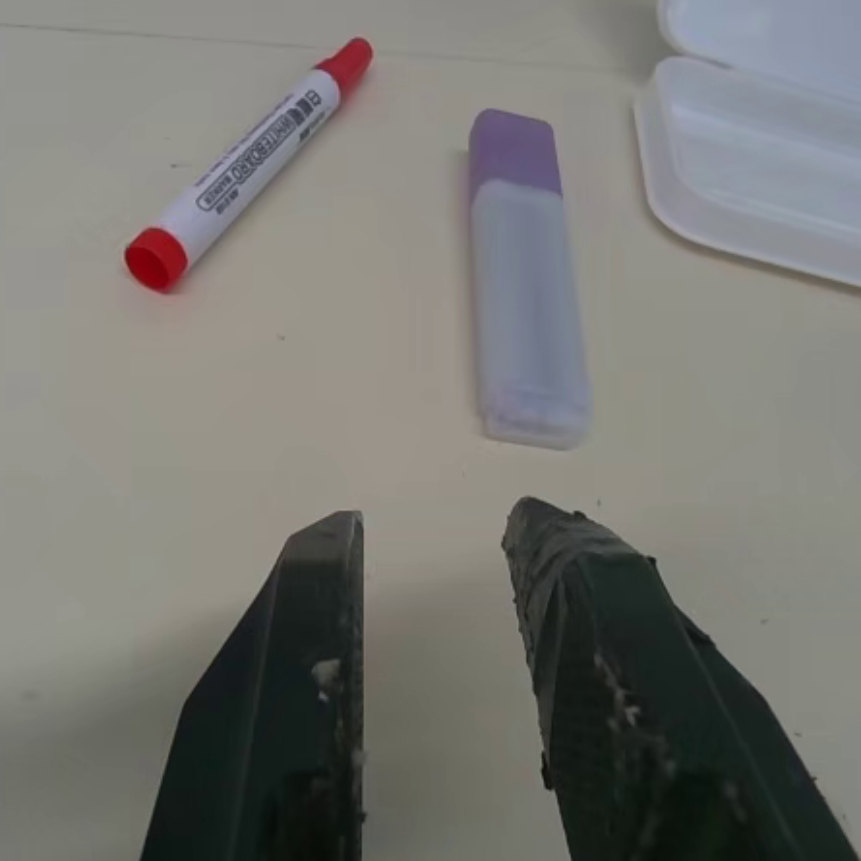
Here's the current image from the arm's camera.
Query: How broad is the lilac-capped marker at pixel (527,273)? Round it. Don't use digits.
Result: Three centimetres
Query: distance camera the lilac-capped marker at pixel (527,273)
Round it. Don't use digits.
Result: Twenty centimetres
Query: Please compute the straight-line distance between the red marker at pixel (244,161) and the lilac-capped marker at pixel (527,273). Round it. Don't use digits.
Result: Eight centimetres
